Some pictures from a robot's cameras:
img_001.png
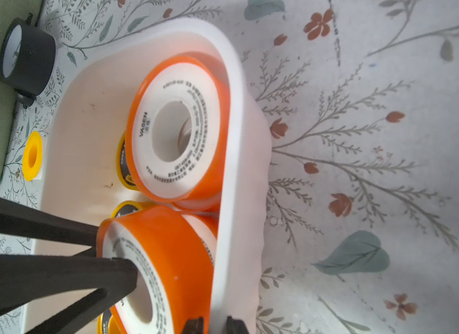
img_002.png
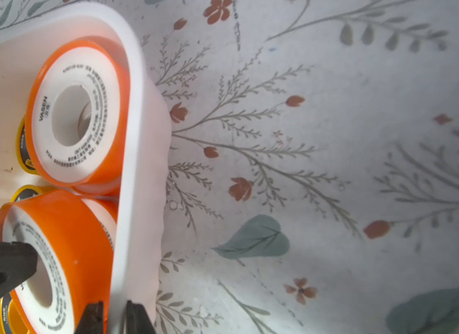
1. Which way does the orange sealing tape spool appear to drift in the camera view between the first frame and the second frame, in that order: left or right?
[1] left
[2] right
[1]
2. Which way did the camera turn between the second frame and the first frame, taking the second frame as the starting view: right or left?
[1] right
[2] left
[2]
